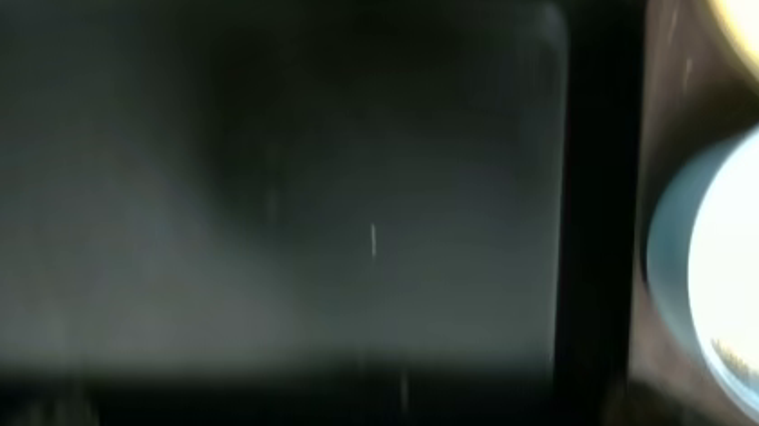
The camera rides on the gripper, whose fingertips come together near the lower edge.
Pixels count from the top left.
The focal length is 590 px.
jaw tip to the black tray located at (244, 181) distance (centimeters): 15
